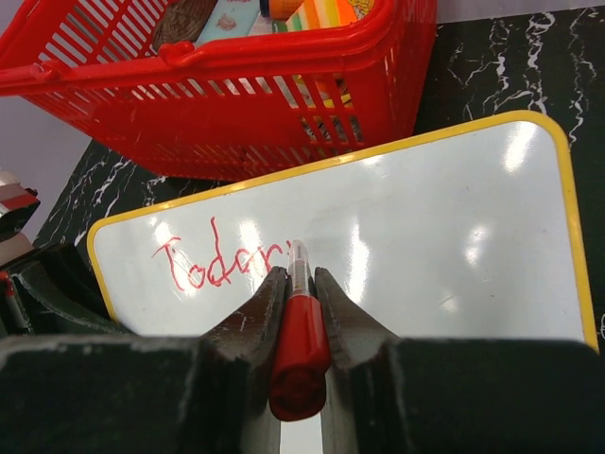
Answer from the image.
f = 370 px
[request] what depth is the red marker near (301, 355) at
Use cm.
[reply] The depth at the red marker near (301, 355) is 7.6 centimeters.
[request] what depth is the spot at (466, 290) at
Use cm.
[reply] The depth at the spot at (466, 290) is 22.7 centimeters.
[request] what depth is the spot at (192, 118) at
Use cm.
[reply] The depth at the spot at (192, 118) is 35.5 centimeters.
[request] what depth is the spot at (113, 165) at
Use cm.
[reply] The depth at the spot at (113, 165) is 64.5 centimeters.
